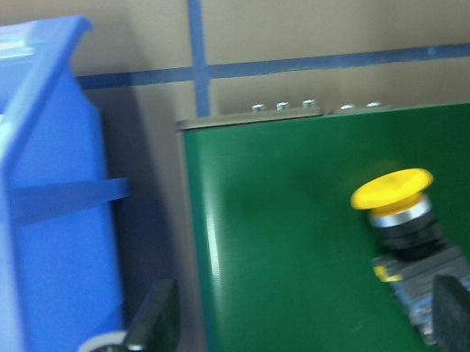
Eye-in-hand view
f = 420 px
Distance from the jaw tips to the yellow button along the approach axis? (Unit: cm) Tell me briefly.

About 5.8 centimetres along the axis.

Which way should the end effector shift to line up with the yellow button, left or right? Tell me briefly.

Easy: right.

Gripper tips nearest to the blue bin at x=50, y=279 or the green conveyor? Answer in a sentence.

Go with the green conveyor.

